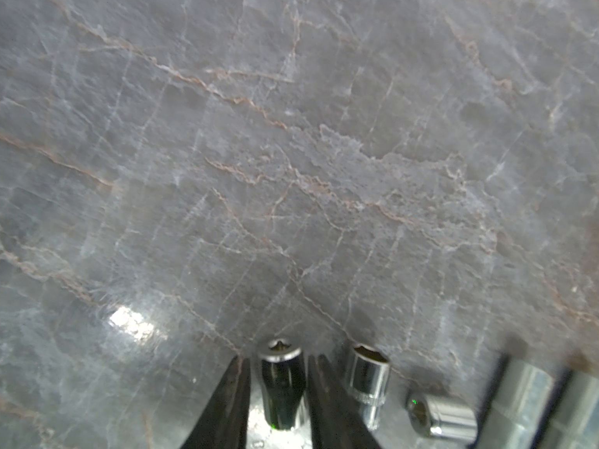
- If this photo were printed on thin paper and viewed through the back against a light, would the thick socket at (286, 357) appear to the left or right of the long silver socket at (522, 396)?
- right
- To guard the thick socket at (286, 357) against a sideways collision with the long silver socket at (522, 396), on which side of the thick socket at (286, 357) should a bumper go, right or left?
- right
